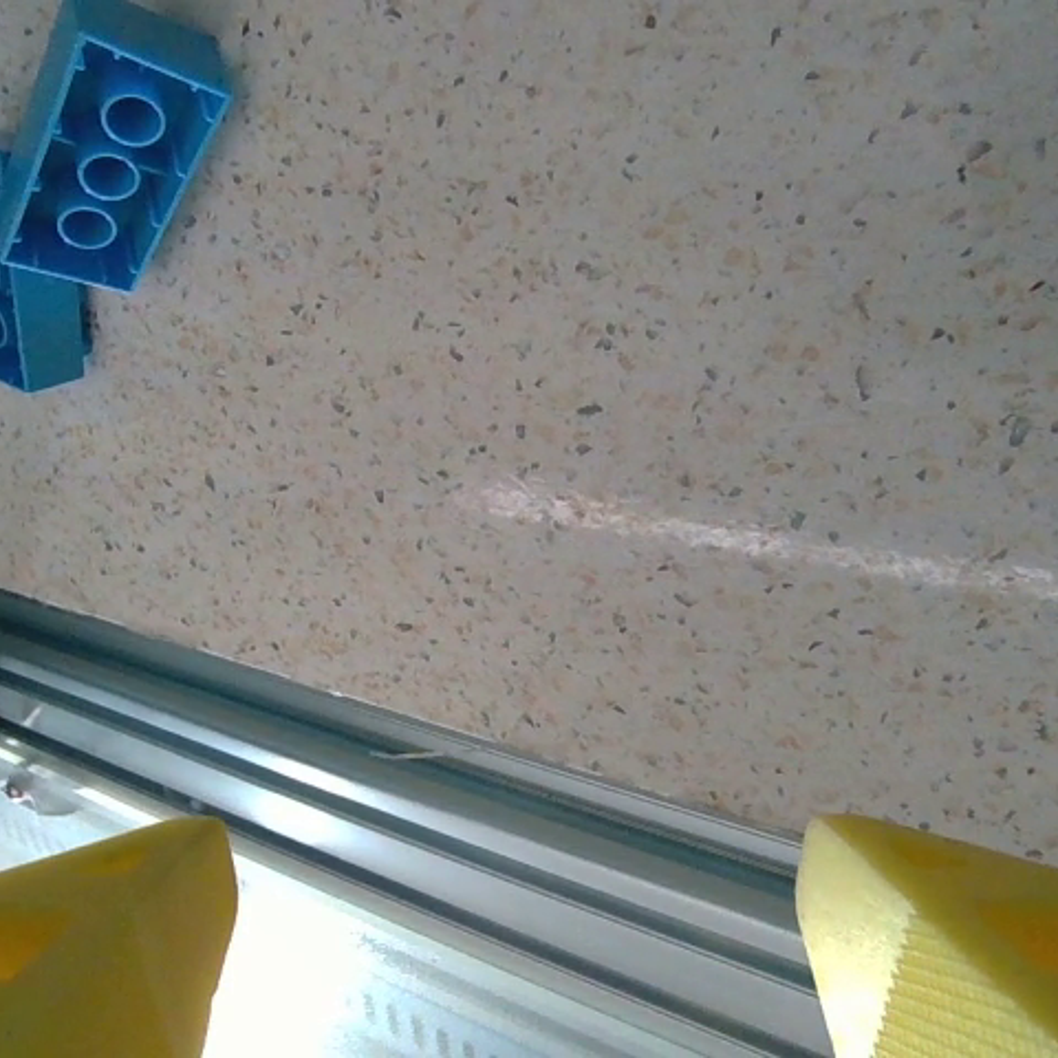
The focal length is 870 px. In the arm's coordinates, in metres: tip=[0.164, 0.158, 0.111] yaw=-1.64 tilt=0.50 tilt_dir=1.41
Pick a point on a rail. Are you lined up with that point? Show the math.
Rail: pixel (457, 772)
Spot straight below the gripper: (753, 525)
Error right in the image ~ -0.079 m
Error up in the image ~ -0.098 m
Image right, in the arm's axes = (cos(yaw), sin(yaw)) = (cos(-1.64), sin(-1.64)) = (-0.069, -0.998)
Image up, in the arm's axes = (-sin(yaw), cos(yaw)) = (0.998, -0.069)
Move = error right * image right + error up * image up = -0.079 * (-0.069, -0.998) + (-0.098) * (0.998, -0.069) = (-0.092, 0.086) m
Target = tip + move = (0.164, 0.158) + (-0.092, 0.086) = (0.072, 0.244) m
Length of the move = sqrt((-0.092)**2 + 0.086**2) = 0.126 m
Lined up (within 0.02 m)? 0.126 >= 0.02, so no
